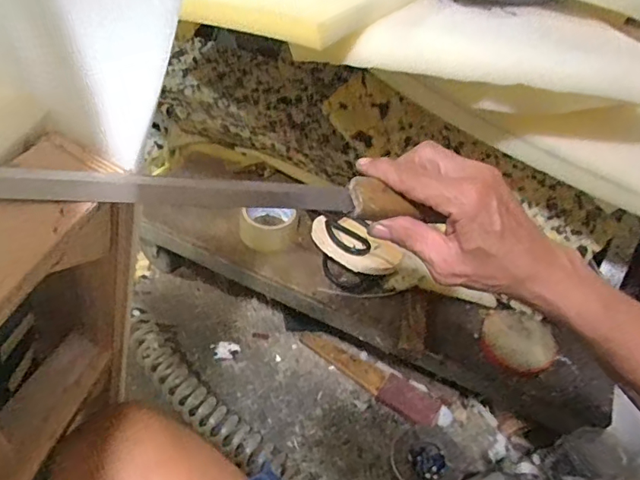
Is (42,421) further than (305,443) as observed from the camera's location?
No

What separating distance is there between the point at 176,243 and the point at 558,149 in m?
0.602

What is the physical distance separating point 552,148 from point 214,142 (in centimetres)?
61.7

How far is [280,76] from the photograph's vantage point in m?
0.873

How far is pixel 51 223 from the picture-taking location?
0.821 ft

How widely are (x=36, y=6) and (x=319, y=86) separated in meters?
0.675

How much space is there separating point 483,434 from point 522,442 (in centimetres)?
6.2

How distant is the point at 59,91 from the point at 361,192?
192mm

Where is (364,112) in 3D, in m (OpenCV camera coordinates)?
(0.067, -0.192, 0.752)

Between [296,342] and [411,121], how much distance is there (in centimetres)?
44.2

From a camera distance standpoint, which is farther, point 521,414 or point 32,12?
point 521,414

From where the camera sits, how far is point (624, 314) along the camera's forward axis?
1.106 ft

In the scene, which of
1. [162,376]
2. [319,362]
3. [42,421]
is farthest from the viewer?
[319,362]

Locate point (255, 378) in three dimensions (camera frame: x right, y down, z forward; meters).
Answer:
(-0.111, 0.239, 0.861)

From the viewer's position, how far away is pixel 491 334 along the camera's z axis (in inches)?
28.28

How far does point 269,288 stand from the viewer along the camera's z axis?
31.54 inches

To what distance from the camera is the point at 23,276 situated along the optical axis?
0.233 meters

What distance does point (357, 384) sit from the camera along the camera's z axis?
0.861 meters

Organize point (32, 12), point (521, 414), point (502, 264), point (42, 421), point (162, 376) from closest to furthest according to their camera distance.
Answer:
point (32, 12), point (502, 264), point (42, 421), point (521, 414), point (162, 376)

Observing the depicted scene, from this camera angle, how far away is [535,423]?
0.721 meters

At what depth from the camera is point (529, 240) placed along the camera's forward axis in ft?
1.107

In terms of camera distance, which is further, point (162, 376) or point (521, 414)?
point (162, 376)

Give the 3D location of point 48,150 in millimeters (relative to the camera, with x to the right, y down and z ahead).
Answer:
(-149, -49, 273)
